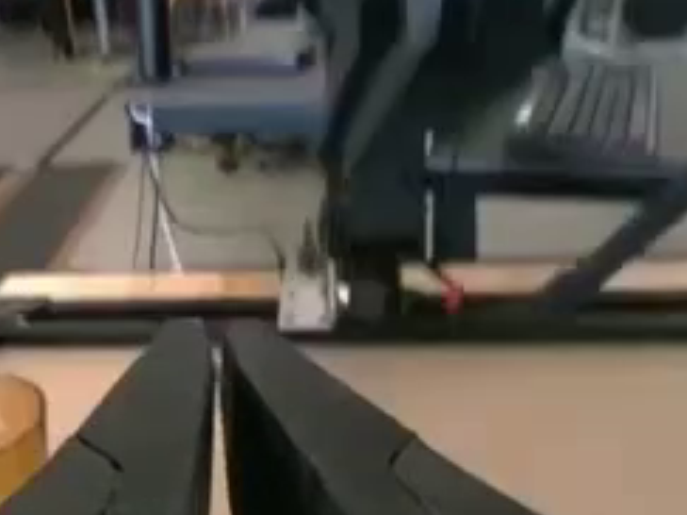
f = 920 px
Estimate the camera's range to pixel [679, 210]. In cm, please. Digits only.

81

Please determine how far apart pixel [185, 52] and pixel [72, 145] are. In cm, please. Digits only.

343

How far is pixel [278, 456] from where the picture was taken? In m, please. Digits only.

0.08

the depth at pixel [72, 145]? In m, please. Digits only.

4.55

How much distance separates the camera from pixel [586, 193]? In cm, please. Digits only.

108

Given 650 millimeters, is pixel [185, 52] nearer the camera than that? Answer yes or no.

No

